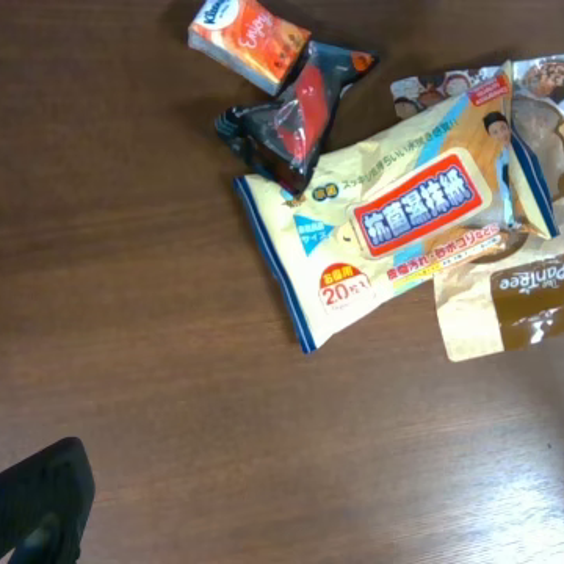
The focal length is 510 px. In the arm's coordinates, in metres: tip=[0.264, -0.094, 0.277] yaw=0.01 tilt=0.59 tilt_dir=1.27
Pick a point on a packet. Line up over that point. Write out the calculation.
Packet: pixel (254, 41)
Where the gripper would land: (262, 365)
Offset right in the image ≈ -0.014 m
Offset up in the image ≈ 0.228 m
Image right, in the arm's axes = (cos(yaw), sin(yaw)) = (cos(0.01), sin(0.01)) = (1.000, 0.010)
Image up, in the arm's axes = (-sin(yaw), cos(yaw)) = (-0.010, 1.000)
Move = offset right × image right + offset up × image up = -0.014 × (1.000, 0.010) + 0.228 × (-0.010, 1.000) = (-0.016, 0.228) m
Target = tip + move = (0.264, -0.094) + (-0.016, 0.228) = (0.248, 0.134) m
Distance to move = √((-0.016)² + 0.228²) = 0.229 m
Lined up before moving (within 0.02 m)? 0.229 ≥ 0.02, so no
